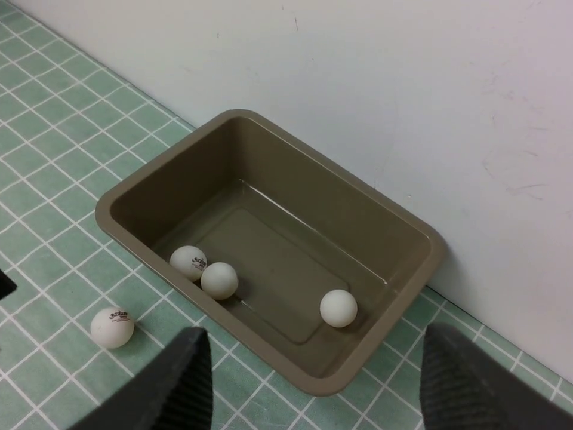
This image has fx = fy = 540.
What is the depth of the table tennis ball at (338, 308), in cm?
55.4
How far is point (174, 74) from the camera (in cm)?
70.2
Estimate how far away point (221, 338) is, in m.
0.567
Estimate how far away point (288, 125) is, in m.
0.622
